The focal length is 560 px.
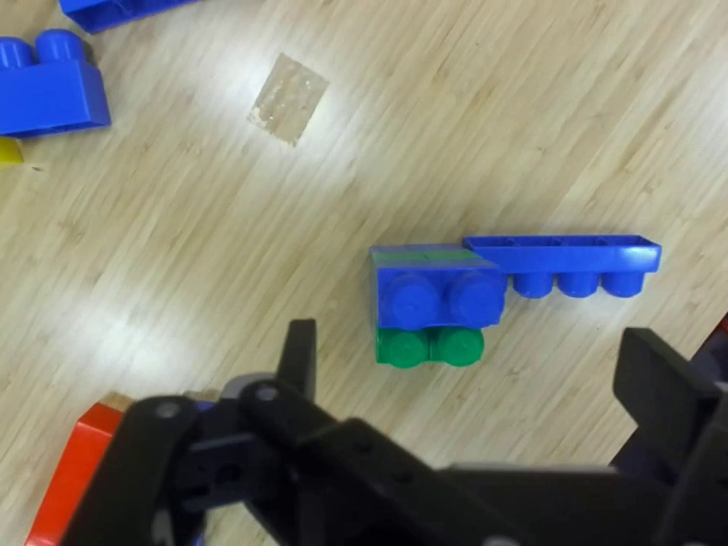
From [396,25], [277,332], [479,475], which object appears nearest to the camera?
[479,475]

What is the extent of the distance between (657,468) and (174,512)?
502 millimetres

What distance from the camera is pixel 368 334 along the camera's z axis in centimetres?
40.6

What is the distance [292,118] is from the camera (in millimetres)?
380

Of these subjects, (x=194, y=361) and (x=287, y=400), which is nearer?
(x=287, y=400)

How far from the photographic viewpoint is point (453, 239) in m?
0.396

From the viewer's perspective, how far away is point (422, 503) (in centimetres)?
7.7

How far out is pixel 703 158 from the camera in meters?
0.391

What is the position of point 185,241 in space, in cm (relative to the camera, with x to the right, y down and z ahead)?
(-12.5, -2.2, 39.3)

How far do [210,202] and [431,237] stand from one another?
0.157 metres

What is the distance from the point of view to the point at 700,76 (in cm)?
38.1

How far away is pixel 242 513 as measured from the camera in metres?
0.428

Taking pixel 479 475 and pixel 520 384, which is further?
pixel 520 384

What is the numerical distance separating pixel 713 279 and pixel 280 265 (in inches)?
12.45

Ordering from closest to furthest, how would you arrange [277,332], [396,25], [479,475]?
[479,475]
[396,25]
[277,332]

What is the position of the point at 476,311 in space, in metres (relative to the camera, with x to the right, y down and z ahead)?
(0.054, 0.019, 0.268)

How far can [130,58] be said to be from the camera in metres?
0.371

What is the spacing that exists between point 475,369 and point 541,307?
0.067m

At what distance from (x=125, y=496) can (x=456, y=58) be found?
1.167ft

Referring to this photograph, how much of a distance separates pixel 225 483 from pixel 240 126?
308mm

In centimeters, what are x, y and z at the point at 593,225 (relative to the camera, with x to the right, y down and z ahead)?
(16.4, -3.4, 39.7)

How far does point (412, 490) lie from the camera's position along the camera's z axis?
8.1 cm

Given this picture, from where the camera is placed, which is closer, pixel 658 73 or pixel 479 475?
pixel 479 475
